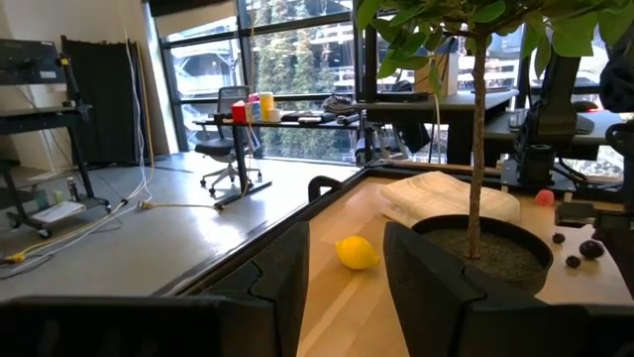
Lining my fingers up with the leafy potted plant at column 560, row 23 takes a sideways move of 170 mm to the right.
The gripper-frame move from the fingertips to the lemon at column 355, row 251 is 35 mm to the right, 175 mm down and 270 mm forward.
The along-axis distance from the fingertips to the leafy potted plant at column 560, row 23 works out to 169 mm.
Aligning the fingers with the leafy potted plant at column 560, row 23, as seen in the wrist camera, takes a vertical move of 86 mm up.
